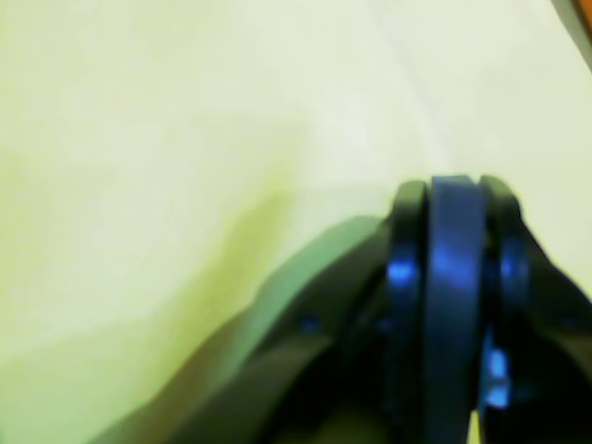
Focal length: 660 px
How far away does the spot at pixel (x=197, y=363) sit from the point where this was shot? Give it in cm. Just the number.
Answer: 11.4
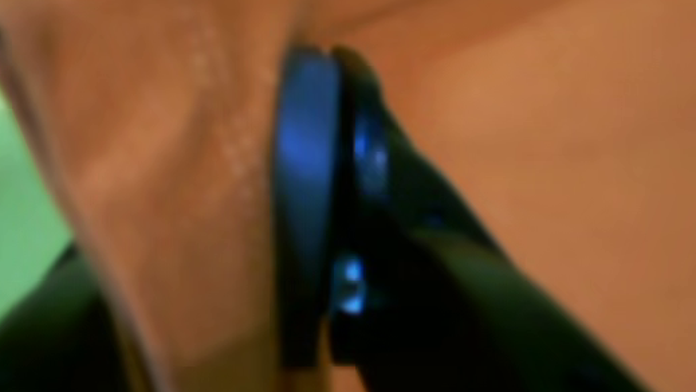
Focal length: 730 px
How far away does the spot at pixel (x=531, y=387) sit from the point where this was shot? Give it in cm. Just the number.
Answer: 6.8
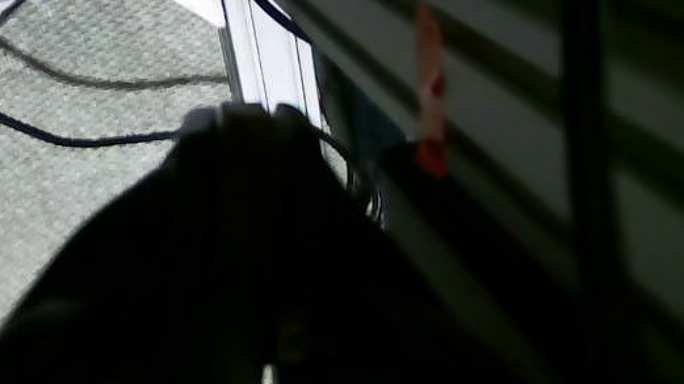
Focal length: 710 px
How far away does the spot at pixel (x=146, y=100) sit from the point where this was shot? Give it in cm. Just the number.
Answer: 62.3
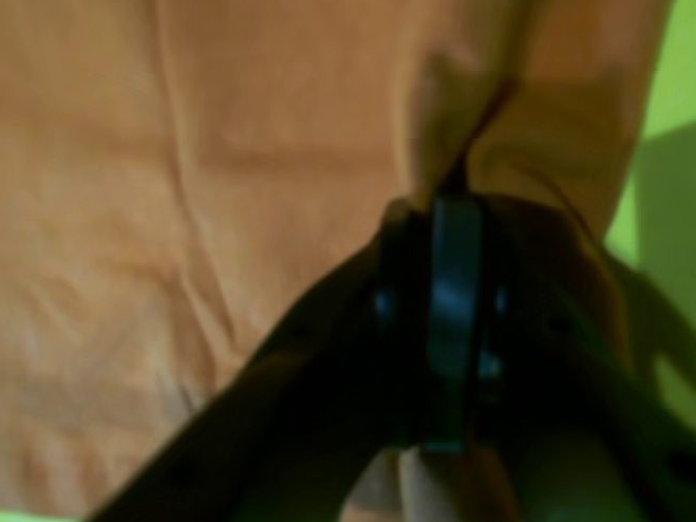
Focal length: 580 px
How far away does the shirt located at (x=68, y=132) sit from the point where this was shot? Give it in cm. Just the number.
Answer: 16.8
